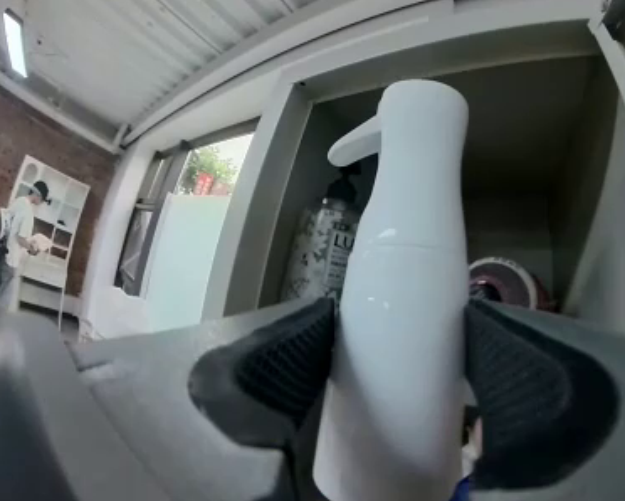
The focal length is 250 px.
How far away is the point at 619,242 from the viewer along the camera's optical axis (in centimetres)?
10.2

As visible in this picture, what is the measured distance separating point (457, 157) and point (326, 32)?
1.293m

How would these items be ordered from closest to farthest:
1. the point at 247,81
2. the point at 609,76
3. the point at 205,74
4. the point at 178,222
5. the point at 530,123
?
the point at 609,76 < the point at 530,123 < the point at 247,81 < the point at 205,74 < the point at 178,222

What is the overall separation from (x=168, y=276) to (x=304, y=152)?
2.304 metres

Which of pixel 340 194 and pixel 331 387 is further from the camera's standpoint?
pixel 340 194

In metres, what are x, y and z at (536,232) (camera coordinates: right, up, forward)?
(0.392, 0.007, 0.343)

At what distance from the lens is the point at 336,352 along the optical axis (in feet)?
0.356

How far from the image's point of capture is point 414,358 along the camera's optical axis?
9.0 cm

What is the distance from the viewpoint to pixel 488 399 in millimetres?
79

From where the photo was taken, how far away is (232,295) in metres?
0.199

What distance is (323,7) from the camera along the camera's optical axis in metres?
0.858

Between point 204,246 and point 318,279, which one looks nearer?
point 318,279

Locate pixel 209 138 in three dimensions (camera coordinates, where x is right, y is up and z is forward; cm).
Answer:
(-101.8, 97.9, 226.9)

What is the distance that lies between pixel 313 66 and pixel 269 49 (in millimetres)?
1344

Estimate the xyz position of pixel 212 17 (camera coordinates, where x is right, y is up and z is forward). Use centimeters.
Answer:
(-75.5, 137.3, 120.9)

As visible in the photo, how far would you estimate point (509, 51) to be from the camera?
98 millimetres

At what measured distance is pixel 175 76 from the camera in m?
1.940

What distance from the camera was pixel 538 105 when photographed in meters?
0.133

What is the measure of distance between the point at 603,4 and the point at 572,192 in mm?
237

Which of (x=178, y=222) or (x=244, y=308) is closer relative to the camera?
(x=244, y=308)

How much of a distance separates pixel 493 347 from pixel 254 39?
175.8 centimetres

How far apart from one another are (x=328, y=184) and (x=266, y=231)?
0.091 metres

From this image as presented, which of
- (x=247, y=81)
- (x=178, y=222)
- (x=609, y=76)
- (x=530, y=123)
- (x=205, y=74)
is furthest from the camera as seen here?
(x=178, y=222)
